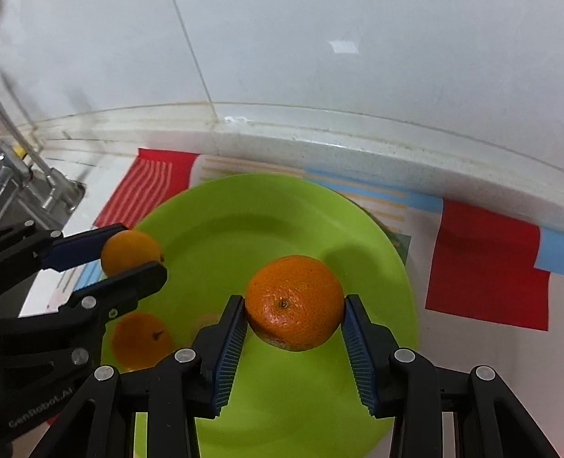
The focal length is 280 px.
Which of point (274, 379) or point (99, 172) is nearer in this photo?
point (274, 379)

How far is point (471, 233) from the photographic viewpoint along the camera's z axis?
0.161 metres

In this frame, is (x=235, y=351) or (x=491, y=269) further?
(x=491, y=269)

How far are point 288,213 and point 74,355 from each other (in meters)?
0.151

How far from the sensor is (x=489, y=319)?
0.452 ft

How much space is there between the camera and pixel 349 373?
134 millimetres

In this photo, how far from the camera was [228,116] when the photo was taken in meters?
0.215

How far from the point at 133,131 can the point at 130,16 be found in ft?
0.431

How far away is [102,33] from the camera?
0.544 ft

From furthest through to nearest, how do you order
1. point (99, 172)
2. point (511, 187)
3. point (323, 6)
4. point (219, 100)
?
point (99, 172) → point (219, 100) → point (511, 187) → point (323, 6)

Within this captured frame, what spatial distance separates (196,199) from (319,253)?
102mm

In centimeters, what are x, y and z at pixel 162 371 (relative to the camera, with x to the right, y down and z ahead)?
(-3.3, 3.8, 6.4)

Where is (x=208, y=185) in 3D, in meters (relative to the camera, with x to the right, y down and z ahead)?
(-0.057, -0.034, 0.211)

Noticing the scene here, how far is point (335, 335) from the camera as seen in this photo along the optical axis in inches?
5.90

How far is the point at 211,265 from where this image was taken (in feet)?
0.623

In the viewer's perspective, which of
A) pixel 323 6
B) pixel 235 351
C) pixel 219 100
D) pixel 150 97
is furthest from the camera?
pixel 150 97

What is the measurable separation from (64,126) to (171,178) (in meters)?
0.277

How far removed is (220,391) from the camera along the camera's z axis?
0.067 meters

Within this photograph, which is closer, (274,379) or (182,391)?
(182,391)

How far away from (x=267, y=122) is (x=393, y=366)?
0.187 meters

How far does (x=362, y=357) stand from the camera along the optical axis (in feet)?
0.247

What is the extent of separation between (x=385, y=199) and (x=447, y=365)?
11.8 centimetres

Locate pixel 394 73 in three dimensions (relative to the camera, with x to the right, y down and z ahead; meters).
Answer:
(0.063, -0.089, 0.134)
